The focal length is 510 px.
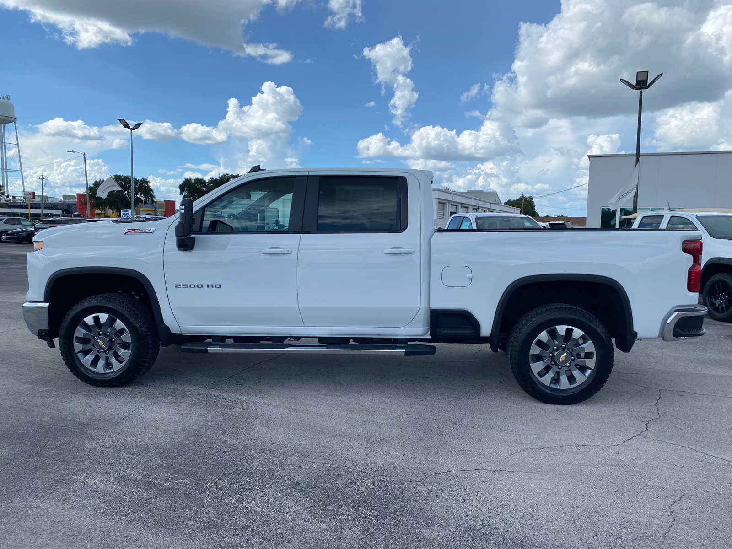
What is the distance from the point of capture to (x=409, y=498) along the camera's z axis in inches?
117

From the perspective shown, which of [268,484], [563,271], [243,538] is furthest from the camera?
[563,271]

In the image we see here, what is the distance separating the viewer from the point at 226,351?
4.62 m

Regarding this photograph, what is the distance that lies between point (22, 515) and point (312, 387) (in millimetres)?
2572

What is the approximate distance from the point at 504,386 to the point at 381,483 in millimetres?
2296

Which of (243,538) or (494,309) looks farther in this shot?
(494,309)

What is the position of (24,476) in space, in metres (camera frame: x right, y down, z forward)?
(-2.13, 1.26, 3.21)

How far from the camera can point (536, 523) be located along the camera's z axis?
2742 millimetres

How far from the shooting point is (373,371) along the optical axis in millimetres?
5531

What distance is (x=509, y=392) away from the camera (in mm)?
4867

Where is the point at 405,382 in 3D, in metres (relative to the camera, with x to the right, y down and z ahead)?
(0.40, 1.09, 5.16)

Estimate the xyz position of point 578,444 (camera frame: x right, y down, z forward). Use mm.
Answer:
(1541, 1230, 3719)

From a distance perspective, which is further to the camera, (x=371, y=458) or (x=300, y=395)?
(x=300, y=395)

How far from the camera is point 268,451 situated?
3.57 m

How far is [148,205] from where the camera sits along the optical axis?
68.6 meters

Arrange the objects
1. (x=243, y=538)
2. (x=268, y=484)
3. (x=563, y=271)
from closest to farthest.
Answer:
(x=243, y=538) < (x=268, y=484) < (x=563, y=271)

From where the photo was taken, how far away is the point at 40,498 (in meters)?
2.96

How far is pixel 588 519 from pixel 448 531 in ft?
2.56

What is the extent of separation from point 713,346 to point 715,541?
514 centimetres

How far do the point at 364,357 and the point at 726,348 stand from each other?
4773 millimetres

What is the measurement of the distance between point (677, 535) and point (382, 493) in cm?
155

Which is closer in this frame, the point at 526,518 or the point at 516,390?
the point at 526,518

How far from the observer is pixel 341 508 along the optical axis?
2879 mm
